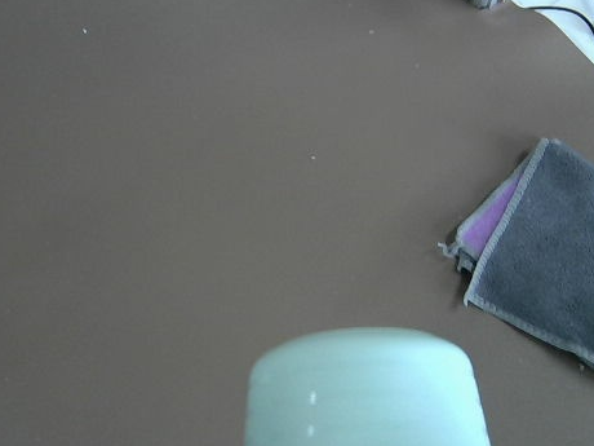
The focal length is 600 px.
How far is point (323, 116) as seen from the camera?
454mm

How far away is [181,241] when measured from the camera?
0.423 m

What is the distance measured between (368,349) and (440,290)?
0.280 m

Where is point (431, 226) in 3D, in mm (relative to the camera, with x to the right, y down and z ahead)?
(94, 3, 413)

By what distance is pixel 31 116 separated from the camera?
47.3 cm

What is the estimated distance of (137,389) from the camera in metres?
0.385

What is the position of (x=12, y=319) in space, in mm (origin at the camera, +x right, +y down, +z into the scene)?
(-190, 64, 409)

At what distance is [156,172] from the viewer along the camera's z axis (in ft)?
1.462

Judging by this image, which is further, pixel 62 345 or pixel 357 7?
pixel 357 7

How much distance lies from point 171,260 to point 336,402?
1.022 ft

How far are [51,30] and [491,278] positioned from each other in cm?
40.9

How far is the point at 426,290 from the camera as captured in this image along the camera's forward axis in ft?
1.299

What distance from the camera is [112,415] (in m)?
0.380

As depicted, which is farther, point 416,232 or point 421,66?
point 421,66

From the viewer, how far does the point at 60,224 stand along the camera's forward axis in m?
0.434

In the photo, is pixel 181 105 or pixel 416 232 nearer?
pixel 416 232

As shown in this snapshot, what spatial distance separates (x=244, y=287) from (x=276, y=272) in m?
0.024

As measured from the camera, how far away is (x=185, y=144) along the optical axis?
0.454 m

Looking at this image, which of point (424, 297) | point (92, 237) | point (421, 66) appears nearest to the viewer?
point (424, 297)

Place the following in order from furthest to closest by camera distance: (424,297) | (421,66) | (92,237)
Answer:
1. (421,66)
2. (92,237)
3. (424,297)

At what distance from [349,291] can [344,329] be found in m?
0.025

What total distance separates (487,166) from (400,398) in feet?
1.111

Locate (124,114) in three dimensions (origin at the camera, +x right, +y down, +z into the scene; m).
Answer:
(-0.134, -0.085, 0.468)
